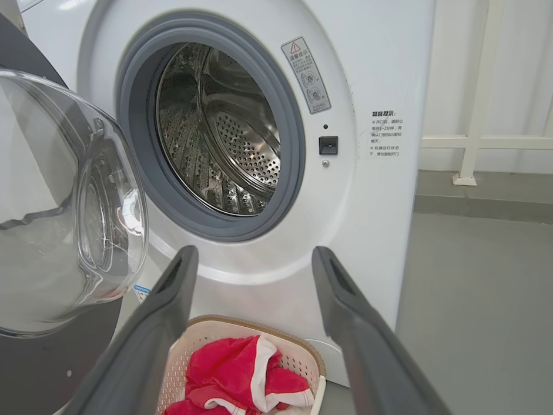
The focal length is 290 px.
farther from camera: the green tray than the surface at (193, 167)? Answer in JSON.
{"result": null}
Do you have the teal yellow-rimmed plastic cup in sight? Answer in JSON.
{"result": false}
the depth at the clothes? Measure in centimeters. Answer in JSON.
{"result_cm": 50}
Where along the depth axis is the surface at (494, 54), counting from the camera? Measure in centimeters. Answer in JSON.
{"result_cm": 101}
